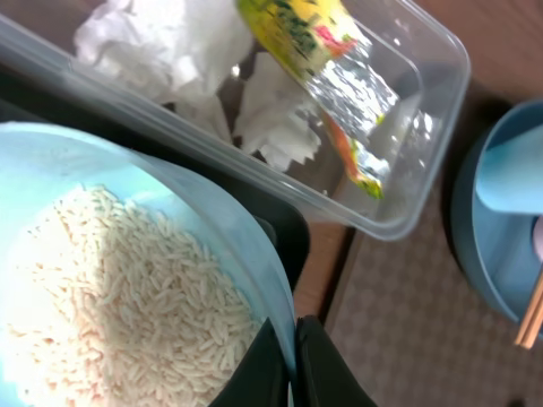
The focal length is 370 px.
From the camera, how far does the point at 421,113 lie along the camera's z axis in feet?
0.761

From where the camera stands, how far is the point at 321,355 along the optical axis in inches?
2.72

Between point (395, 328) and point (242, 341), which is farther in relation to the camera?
point (395, 328)

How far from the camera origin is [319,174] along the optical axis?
0.930 feet

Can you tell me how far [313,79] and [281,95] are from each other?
0.029 meters

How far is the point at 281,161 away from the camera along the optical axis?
26.7cm

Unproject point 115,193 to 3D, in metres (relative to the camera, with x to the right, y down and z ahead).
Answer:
(-0.052, -0.003, 0.125)

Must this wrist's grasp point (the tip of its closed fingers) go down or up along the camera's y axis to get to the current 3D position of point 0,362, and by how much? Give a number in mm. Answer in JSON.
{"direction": "down", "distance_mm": 18}

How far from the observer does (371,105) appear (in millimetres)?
250

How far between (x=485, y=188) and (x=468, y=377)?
163 millimetres

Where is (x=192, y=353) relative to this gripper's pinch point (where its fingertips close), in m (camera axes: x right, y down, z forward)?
(-0.029, 0.015, 0.025)

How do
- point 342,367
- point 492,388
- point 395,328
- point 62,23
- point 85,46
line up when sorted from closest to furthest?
point 342,367 → point 85,46 → point 62,23 → point 395,328 → point 492,388

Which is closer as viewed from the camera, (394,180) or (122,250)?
(122,250)

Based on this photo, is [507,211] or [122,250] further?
[507,211]

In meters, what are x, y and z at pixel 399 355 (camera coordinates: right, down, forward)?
(0.103, 0.122, 0.289)

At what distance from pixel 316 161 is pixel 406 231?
0.109 meters

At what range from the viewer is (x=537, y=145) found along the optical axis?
25.3 centimetres

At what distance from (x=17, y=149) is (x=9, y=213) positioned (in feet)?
0.091

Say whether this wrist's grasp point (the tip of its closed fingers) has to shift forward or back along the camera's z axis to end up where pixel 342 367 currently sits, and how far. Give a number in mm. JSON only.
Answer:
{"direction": "back", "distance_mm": 31}

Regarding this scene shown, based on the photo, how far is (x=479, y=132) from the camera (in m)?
0.333

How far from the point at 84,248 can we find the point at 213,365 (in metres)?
0.058

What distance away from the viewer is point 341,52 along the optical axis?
0.727 feet

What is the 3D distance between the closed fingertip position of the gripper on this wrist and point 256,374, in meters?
0.033

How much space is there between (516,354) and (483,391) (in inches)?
1.93

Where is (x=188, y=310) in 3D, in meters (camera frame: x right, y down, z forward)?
(-0.027, 0.035, 0.121)

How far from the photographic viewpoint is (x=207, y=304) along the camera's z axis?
0.121 meters

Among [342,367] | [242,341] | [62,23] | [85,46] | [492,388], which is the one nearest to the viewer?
[342,367]
